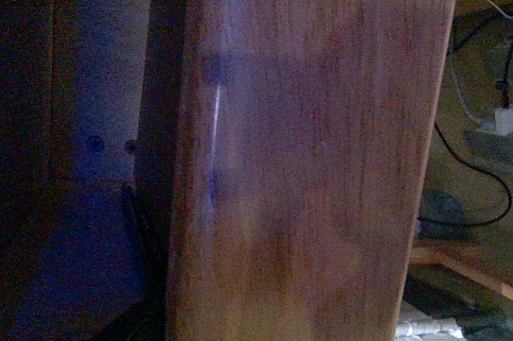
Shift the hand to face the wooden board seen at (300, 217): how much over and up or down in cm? 1.0 cm left, 3.1 cm up
